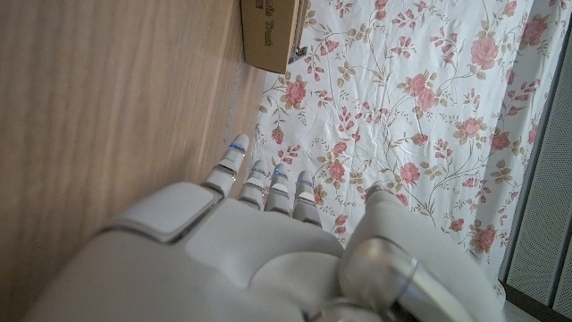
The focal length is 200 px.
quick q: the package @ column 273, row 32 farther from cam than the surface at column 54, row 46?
Yep.
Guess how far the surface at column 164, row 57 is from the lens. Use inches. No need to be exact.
5 in.
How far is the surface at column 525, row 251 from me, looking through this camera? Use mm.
1136 mm.
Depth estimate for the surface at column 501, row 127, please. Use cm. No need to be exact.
62 cm.
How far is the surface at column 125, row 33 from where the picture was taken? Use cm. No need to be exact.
10 cm.
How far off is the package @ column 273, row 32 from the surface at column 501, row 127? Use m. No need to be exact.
0.78 m.
